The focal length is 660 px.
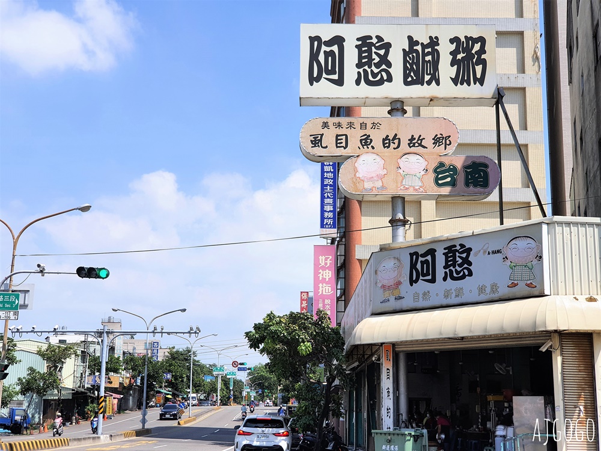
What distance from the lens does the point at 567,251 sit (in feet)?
49.3

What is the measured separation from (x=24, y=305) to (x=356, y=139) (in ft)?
44.6

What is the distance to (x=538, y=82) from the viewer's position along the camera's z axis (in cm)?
4062

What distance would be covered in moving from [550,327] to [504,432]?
3.30 m

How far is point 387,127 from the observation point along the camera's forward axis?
65.5 feet

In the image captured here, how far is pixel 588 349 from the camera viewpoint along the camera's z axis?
47.8 ft

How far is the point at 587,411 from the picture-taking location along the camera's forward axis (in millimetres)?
14266

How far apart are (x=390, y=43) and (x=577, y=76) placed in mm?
11526

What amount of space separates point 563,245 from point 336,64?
9176 millimetres

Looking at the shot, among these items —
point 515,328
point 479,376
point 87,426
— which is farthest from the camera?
point 87,426

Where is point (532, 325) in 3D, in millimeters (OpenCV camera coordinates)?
(4991, 2150, 14195)

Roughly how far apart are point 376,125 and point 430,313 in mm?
6243

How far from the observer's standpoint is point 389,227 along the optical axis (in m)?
39.1

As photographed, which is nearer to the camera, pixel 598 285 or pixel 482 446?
pixel 598 285

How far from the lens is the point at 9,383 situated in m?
56.5

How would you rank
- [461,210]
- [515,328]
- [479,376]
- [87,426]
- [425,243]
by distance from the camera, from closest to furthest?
[515,328]
[425,243]
[479,376]
[461,210]
[87,426]

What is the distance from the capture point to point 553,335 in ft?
48.2

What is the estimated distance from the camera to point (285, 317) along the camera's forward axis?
26.4 meters

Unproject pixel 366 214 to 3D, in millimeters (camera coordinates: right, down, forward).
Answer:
(3993, -668, 39719)

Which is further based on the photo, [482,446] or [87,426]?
[87,426]

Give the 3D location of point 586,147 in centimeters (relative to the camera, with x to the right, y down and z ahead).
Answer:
(1080, -293, 2491)

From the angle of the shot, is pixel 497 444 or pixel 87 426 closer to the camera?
pixel 497 444

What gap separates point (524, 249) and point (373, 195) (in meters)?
5.43
